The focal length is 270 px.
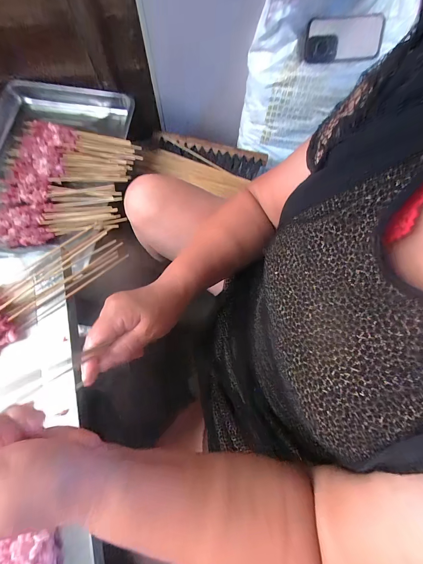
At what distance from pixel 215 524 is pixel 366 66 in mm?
904

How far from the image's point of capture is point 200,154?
2.276 ft

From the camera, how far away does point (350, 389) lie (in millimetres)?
204

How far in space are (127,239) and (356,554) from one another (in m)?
0.55

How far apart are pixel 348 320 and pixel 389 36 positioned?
768mm

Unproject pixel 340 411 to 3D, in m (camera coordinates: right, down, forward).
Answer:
(0.102, 0.102, 0.211)

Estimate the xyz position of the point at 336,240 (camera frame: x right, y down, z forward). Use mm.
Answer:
(109, -36, 233)

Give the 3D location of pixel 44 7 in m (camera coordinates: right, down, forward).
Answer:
(-0.358, -0.589, 0.575)

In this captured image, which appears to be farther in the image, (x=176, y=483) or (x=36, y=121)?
(x=36, y=121)

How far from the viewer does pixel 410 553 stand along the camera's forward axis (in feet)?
0.53

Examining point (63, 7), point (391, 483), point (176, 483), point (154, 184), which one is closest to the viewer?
point (391, 483)

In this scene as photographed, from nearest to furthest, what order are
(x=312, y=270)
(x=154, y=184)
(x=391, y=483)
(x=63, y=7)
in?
(x=391, y=483) → (x=312, y=270) → (x=154, y=184) → (x=63, y=7)

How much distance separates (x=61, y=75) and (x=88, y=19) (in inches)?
8.36

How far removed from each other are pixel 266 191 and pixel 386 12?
0.60 meters

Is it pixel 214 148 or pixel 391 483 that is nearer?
pixel 391 483

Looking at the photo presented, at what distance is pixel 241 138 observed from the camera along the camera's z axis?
2.677ft

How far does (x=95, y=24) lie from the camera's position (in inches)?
24.33

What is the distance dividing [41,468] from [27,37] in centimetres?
91.0

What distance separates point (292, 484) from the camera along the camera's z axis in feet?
0.76

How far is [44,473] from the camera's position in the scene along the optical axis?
17.2 centimetres

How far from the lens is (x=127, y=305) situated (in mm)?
275

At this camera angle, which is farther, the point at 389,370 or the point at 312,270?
the point at 312,270

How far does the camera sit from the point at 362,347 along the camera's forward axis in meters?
0.20
